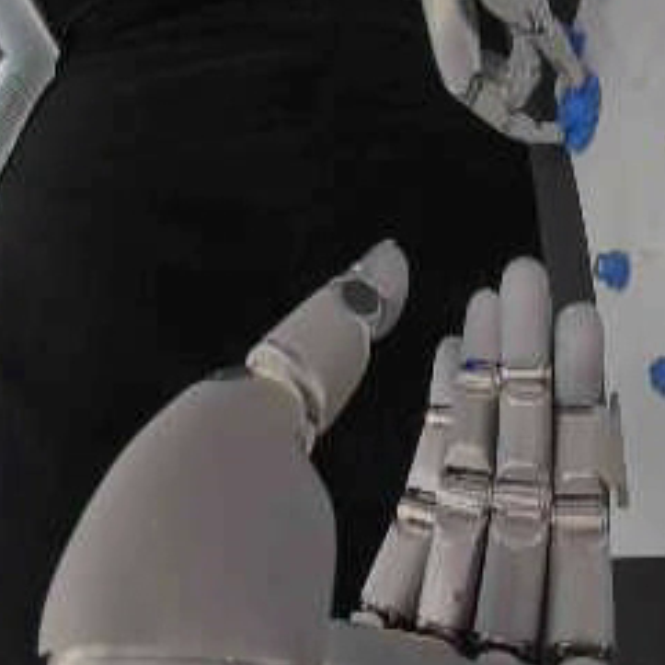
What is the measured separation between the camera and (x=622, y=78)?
209mm

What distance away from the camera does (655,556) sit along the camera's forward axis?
0.160 metres

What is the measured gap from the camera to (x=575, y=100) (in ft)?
0.937

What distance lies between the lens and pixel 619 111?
0.722 feet

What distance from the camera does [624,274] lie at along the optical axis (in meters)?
0.223

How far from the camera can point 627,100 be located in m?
0.207

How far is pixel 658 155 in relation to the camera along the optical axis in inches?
6.99

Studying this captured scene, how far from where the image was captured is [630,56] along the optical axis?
190 millimetres

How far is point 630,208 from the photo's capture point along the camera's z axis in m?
0.218
